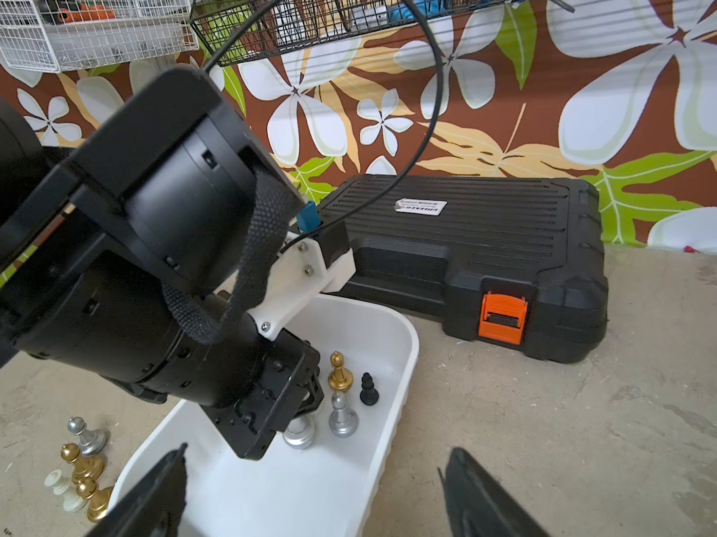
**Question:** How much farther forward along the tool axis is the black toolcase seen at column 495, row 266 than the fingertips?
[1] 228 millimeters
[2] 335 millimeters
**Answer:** [1] 228 millimeters

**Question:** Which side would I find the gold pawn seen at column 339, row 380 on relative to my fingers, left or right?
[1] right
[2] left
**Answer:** [1] right

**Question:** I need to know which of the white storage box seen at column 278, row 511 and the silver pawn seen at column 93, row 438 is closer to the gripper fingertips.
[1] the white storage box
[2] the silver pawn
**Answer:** [1] the white storage box

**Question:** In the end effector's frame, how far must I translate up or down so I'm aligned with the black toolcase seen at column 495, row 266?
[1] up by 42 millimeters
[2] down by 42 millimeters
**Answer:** [2] down by 42 millimeters

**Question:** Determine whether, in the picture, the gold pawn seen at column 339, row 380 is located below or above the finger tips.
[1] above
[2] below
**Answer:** [1] above

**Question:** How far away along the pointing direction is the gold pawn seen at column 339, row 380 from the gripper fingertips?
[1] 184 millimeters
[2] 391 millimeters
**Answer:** [1] 184 millimeters

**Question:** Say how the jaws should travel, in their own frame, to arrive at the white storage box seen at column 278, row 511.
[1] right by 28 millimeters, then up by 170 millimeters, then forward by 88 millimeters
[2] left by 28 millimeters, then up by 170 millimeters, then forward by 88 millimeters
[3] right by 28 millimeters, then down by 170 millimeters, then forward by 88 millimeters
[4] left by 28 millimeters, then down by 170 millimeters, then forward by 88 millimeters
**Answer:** [4] left by 28 millimeters, then down by 170 millimeters, then forward by 88 millimeters

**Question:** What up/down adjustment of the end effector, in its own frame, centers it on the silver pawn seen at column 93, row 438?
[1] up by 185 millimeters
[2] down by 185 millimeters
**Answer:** [2] down by 185 millimeters

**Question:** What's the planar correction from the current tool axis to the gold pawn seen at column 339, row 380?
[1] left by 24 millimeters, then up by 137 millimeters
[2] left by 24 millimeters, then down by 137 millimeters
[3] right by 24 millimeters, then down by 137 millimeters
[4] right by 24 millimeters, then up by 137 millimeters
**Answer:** [3] right by 24 millimeters, then down by 137 millimeters

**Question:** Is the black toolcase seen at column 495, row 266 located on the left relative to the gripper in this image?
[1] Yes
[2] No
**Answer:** [2] No

